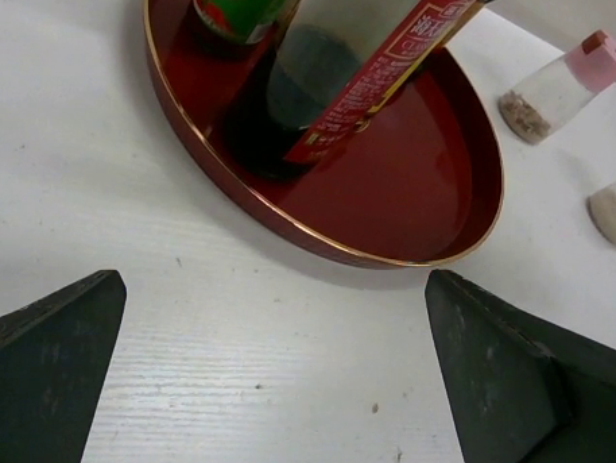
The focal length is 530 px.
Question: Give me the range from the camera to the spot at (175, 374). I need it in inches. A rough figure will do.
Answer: 9in

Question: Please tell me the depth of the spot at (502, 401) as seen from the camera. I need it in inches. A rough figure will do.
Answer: 4in

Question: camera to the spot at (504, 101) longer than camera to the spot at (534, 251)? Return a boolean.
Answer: True

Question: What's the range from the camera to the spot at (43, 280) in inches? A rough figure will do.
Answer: 9in

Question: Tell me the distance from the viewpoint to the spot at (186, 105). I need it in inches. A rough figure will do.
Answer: 12in

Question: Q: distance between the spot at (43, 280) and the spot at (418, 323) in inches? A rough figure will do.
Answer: 9in

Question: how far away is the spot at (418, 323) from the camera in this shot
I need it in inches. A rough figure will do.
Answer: 13in

